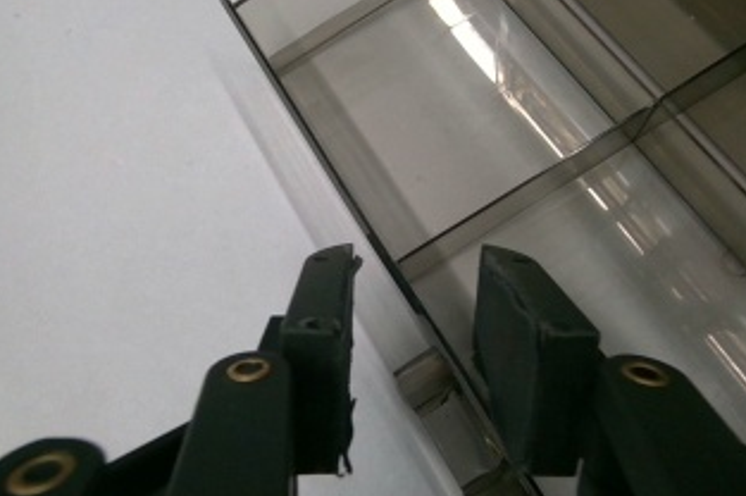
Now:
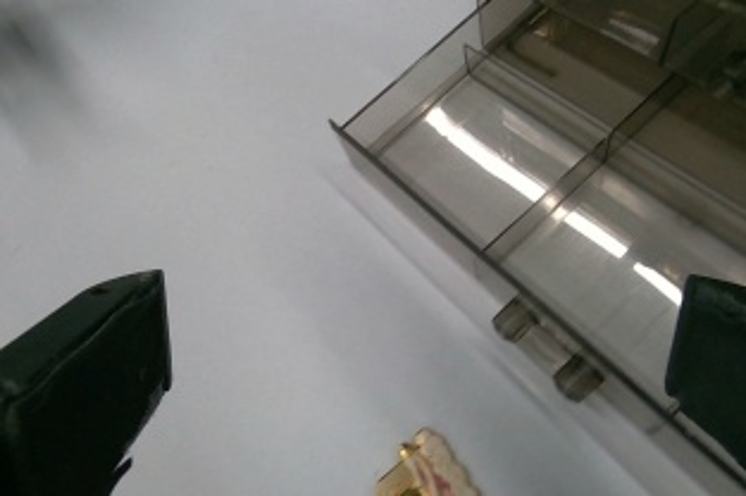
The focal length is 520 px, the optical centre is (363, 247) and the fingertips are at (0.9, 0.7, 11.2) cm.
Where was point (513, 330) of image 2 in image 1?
[422, 399]
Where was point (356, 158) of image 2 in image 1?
[258, 61]
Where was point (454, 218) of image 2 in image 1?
[387, 185]
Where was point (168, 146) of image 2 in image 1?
out of view
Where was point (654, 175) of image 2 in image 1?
[702, 178]
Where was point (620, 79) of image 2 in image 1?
[694, 12]
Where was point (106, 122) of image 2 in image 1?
out of view
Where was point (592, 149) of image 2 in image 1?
[622, 120]
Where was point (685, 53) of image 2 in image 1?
out of view
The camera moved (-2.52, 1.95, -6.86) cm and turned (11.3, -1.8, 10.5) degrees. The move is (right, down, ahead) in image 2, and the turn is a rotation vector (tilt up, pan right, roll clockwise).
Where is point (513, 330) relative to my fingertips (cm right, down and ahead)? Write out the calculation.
Same point in image 1: (422, 399)
Lens distortion: small
Corrected for the turn = (422, 399) rotated by (-11.3, 1.8, -10.5) degrees = (483, 503)
Disparity in y = 503 − 330 = 173 px
Pixels from centre = 503 − 247 = 256 px
Depth = (focal length × move down − pixels from centre × move ahead) ÷ disparity = (520 × 1.95 − 256 × (-6.86)) ÷ 173 = (1014 − (-1756.16)) ÷ 173 = 2770.16 ÷ 173 = 16.0 cm
Right of the camera = (x − centre x) × depth ÷ focal length = (513 − 363) × 16.0 ÷ 520 = 4.6 cm
Down from the camera = (y − centre y) × depth ÷ focal length = (330 − 247) × 16.0 ÷ 520 = 2.6 cm
From the fingertips = (right, down, depth) − fingertips = (4.6, 2.6, 16.0) − (0.9, 0.7, 11.2) = (3.7, 1.9, 4.8) cm
If I closed now, would that point be between the fingertips? no
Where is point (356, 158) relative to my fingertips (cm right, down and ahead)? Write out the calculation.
Same point in image 1: (258, 61)
Lens distortion: small
Corrected for the turn = (258, 61) rotated by (-11.3, 1.8, -10.5) degrees = (258, 190)
Disparity in x = 258 − 356 = -98 px
Pixels from centre = 258 − 363 = -105 px
Depth = (focal length × move right − pixels from centre × move ahead) ÷ disparity = (520 × (-2.52) − (-105) × (-6.86)) ÷ (-98) = (-1310.4 − 720.3) ÷ (-98) = -2030.7 ÷ (-98) = 20.7 cm
Right of the camera = (x − centre x) × depth ÷ focal length = (356 − 363) × 20.7 ÷ 520 = -0.3 cm
Down from the camera = (y − centre y) × depth ÷ focal length = (158 − 247) × 20.7 ÷ 520 = -3.5 cm
From the fingertips = (right, down, depth) − fingertips = (-0.3, -3.5, 20.7) − (0.9, 0.7, 11.2) = (-1.2, -4.2, 9.5) cm
If I closed now, would that point be between the fingertips? no
